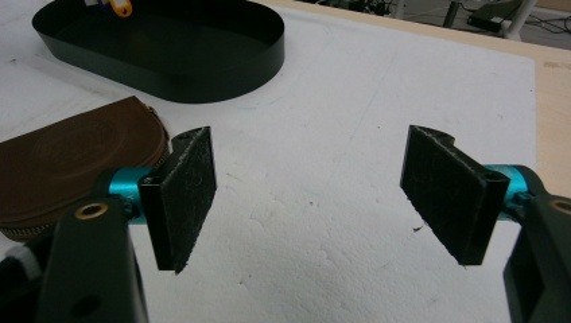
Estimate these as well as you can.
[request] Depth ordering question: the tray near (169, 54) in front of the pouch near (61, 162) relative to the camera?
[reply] no
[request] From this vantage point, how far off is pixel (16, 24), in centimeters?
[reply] about 37.9 centimeters
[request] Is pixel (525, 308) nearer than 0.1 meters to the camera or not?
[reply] yes
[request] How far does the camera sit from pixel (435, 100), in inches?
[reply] about 9.8 inches
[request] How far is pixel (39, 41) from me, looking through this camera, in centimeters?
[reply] about 34.7 centimeters
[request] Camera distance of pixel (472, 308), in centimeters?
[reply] about 14.2 centimeters
